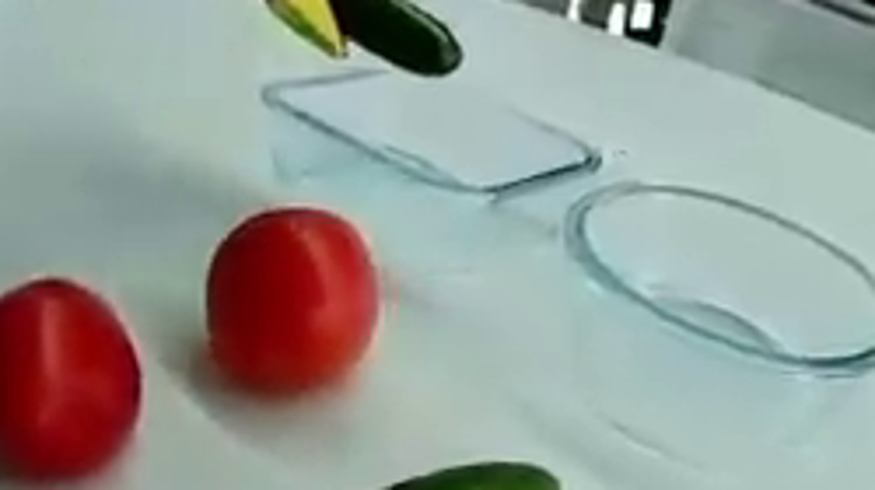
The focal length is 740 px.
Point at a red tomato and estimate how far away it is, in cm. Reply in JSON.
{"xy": [288, 274], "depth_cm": 26.3}
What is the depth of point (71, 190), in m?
0.387
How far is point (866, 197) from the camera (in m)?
0.728
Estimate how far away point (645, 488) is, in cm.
28.6
